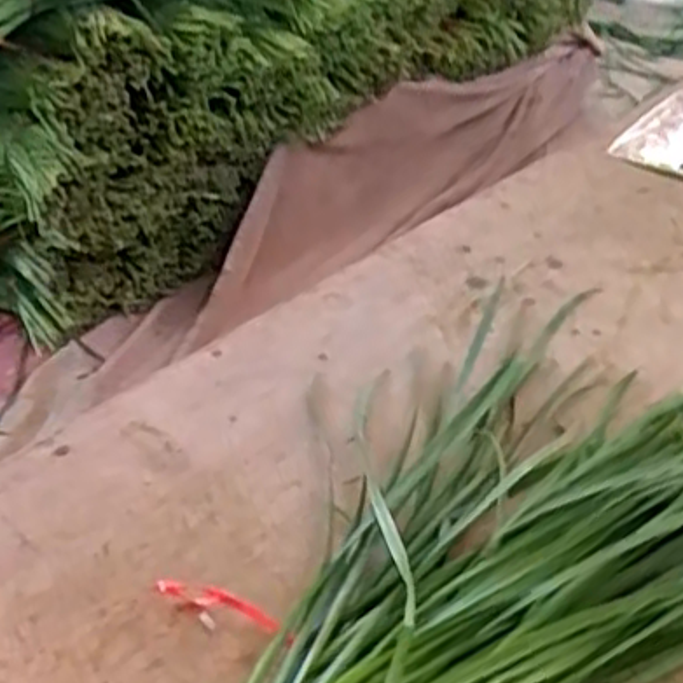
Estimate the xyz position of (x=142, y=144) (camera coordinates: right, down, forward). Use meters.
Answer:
(-0.233, -0.231, 1.204)

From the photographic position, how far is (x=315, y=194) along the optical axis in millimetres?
1421

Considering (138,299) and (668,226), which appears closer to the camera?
(668,226)

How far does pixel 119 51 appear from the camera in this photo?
113.5 cm

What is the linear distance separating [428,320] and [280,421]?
13.8 centimetres

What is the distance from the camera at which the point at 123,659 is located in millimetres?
474

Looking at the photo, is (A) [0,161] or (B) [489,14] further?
(B) [489,14]

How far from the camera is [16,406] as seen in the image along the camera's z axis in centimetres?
120.9

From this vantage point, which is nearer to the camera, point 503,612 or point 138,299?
point 503,612

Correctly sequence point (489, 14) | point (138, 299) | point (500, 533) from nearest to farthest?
1. point (500, 533)
2. point (138, 299)
3. point (489, 14)

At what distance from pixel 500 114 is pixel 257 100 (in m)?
0.458

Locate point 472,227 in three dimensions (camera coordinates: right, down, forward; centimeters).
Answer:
(10.0, -8.6, 77.5)

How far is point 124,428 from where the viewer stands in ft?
1.937

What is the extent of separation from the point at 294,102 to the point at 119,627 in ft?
3.006

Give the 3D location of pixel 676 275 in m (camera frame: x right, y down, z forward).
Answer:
(0.243, -0.048, 0.735)

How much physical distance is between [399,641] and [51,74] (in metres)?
0.852

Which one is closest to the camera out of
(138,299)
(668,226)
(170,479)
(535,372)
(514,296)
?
(170,479)

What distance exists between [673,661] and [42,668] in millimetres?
281

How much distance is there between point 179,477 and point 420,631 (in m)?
0.178

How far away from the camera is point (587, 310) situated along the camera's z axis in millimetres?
696

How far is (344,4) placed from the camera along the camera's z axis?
128.8cm

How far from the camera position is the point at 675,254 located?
754 mm

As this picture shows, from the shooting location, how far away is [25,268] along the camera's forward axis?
1.295 m
